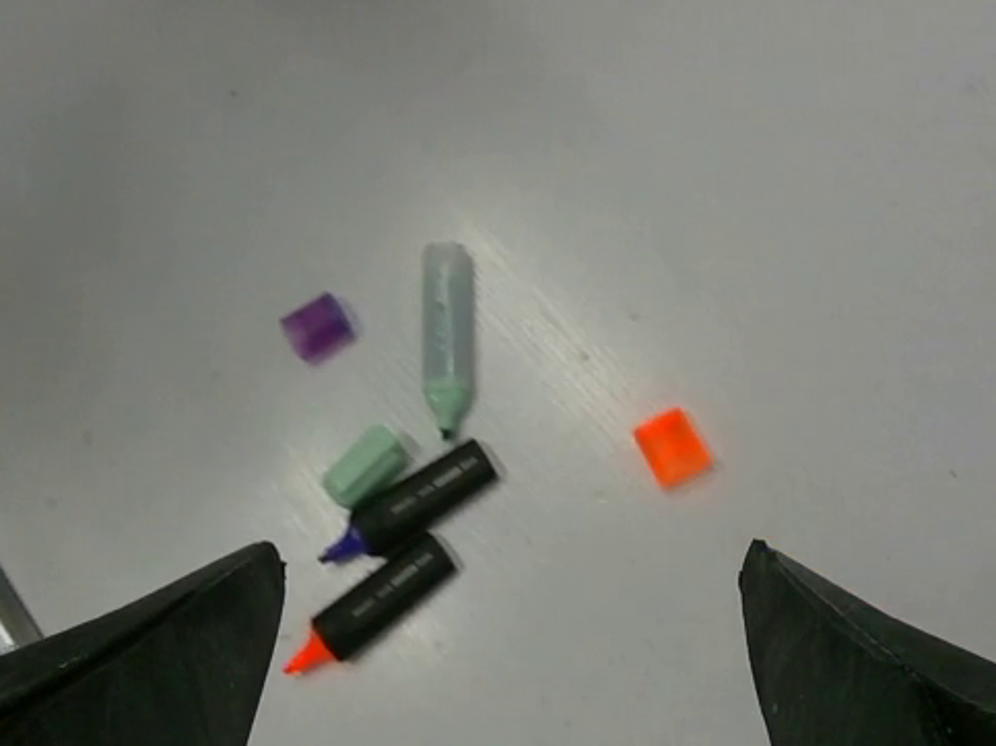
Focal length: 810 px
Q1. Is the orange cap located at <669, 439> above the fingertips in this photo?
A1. yes

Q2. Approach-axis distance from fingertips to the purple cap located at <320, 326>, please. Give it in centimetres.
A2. 24.5 centimetres

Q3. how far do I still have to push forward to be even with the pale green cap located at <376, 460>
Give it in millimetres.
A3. 179 millimetres

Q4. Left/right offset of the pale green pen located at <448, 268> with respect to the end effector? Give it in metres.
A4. left 0.042 metres

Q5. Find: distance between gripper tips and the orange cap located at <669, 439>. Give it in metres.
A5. 0.247 metres

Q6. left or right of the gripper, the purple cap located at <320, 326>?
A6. left

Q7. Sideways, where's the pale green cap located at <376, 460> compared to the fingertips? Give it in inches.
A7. left 3.0 inches

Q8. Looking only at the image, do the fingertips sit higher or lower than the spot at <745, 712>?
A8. higher

